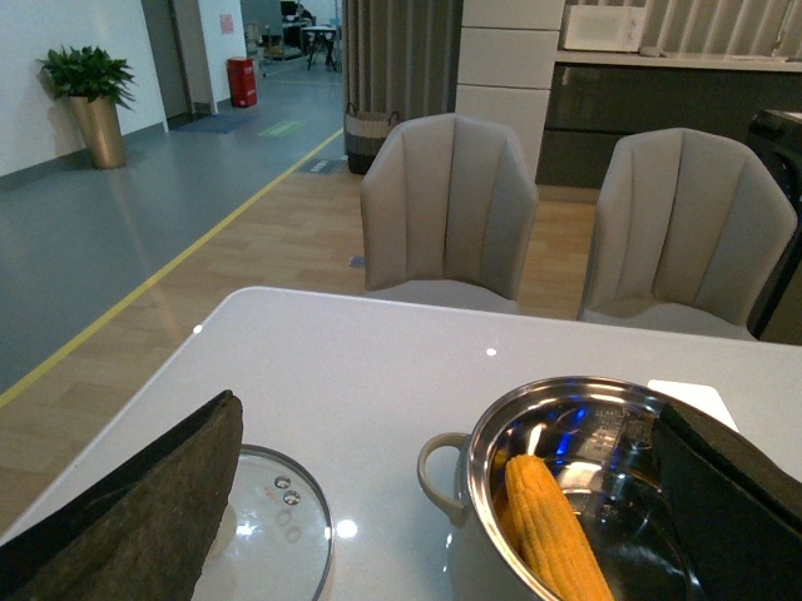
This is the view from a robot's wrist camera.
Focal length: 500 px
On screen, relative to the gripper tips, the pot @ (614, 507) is lower.
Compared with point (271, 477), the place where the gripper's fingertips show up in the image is higher.
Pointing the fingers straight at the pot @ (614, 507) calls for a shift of 0.186m right and 0.312m down.
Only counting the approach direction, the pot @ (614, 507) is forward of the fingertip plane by 0.221m.
